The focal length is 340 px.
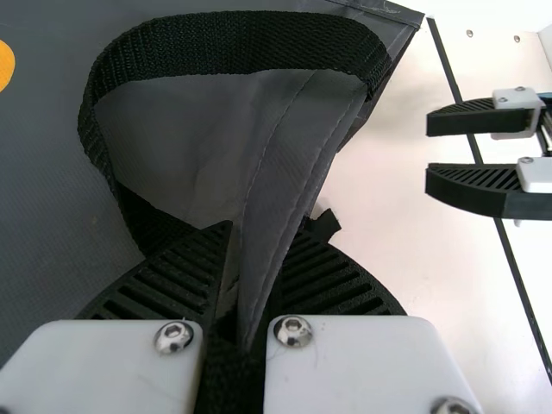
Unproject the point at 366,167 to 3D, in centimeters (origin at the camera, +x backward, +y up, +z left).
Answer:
(-40.0, 4.0, -10.8)

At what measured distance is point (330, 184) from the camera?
373 mm

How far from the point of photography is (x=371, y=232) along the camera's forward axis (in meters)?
0.38

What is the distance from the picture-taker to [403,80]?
1.514 feet

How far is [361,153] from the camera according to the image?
402mm

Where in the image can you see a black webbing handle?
(241, 42)

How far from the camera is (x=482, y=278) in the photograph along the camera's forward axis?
439 millimetres

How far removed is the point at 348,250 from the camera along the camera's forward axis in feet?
1.19

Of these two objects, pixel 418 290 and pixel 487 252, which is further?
pixel 487 252

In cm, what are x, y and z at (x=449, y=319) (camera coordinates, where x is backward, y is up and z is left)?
(-40.1, -14.2, -20.9)

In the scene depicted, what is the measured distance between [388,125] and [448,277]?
0.671 ft

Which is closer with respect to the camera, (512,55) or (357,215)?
(357,215)

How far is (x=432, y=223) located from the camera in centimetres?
42.3

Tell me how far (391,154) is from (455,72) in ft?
0.71

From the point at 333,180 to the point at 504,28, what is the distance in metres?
0.51

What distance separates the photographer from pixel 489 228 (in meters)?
0.47

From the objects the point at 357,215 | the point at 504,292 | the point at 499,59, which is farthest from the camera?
the point at 499,59

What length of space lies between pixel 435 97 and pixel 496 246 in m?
0.23
